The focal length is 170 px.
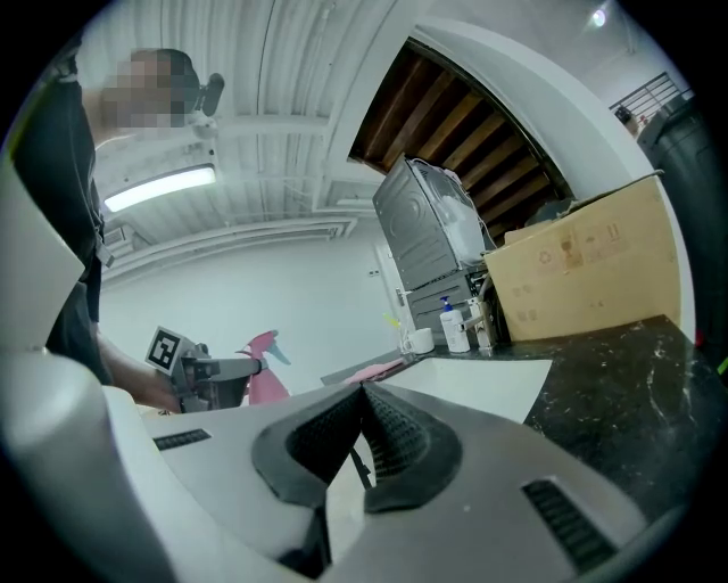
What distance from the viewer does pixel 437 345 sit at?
27.41 inches

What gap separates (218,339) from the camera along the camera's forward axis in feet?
6.160

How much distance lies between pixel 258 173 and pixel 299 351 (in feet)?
7.293

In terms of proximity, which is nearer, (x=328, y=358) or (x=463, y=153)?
(x=463, y=153)

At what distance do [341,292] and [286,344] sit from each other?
1.100 metres

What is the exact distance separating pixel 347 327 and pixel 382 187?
1.912m

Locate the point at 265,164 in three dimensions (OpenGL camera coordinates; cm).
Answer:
(-103.3, 136.1, -137.9)

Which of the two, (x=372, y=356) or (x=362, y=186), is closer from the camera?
(x=362, y=186)

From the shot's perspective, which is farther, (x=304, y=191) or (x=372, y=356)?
(x=372, y=356)

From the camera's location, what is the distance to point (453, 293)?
871 millimetres

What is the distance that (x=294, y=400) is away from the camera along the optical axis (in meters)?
0.083

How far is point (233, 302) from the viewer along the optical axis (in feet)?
6.665

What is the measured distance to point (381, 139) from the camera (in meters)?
1.339

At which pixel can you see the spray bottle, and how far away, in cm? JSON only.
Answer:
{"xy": [267, 383], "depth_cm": 23.2}

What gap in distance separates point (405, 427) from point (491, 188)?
2.317 metres

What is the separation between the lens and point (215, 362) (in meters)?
0.197

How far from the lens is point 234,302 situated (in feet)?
6.688

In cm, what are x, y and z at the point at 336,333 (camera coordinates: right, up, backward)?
(-42.5, -54.1, -244.7)
